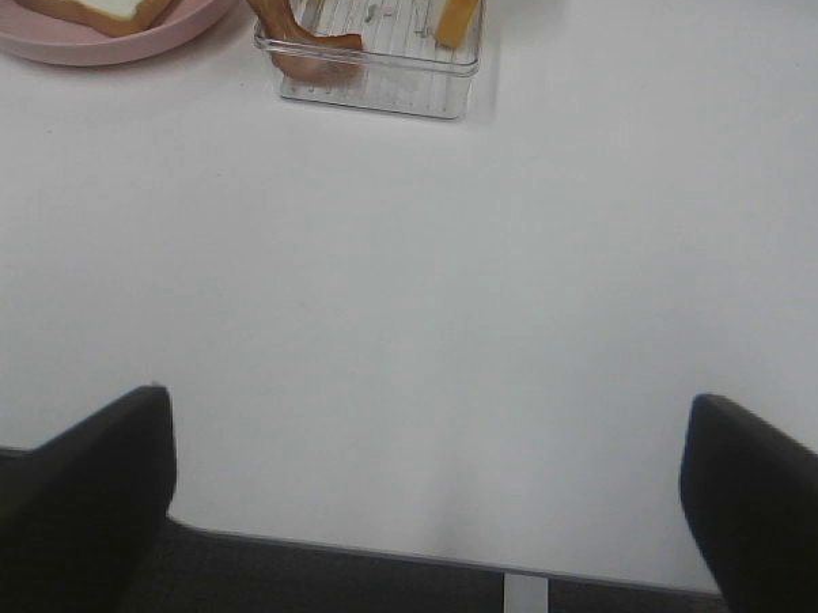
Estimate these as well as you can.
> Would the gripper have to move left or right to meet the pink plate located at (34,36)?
left
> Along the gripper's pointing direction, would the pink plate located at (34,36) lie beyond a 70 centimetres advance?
No
